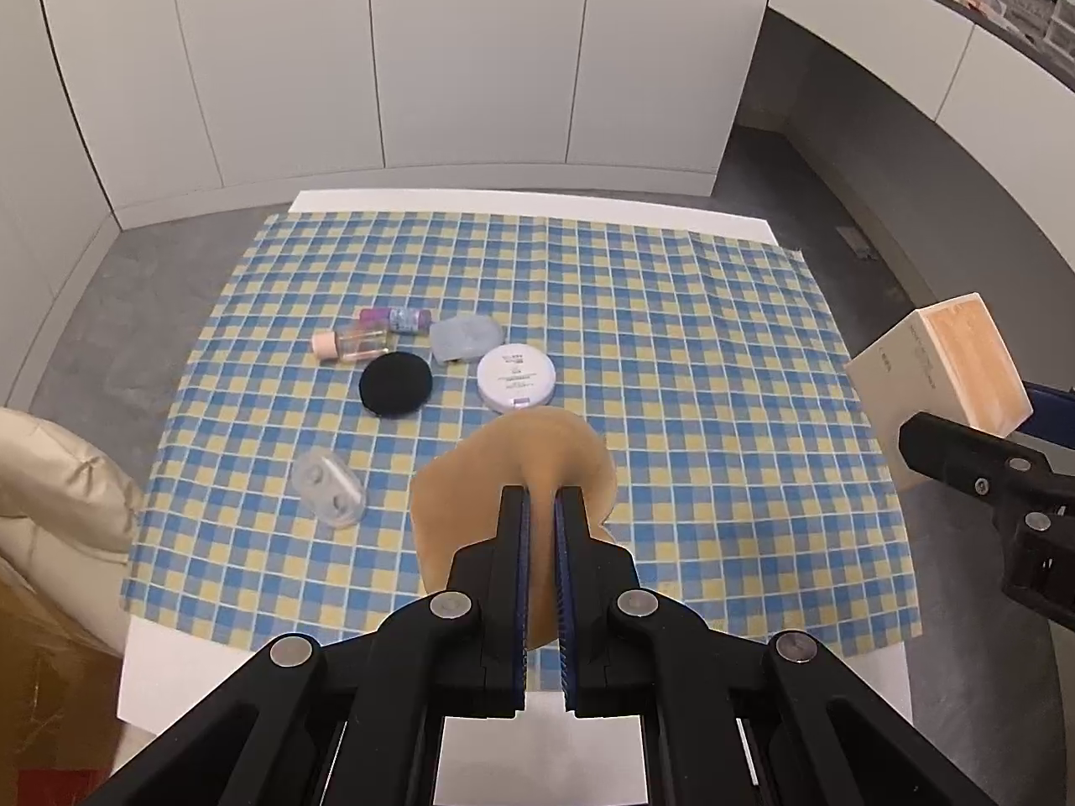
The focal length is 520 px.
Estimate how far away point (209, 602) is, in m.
0.257
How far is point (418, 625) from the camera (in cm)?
7.1
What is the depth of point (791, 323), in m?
0.436
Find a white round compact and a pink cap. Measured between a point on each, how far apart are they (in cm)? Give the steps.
White round compact: at (516, 375), depth ~ 36.3 cm
Pink cap: at (325, 341), depth ~ 36.3 cm
Offset across the image ~ 14.6 cm
Depth offset = 36.3 - 36.3 = 0.0 cm
Straight-line distance = sqrt(offset across the image**2 + depth offset**2) = sqrt(14.6**2 + 0.0**2) = 14.6 cm
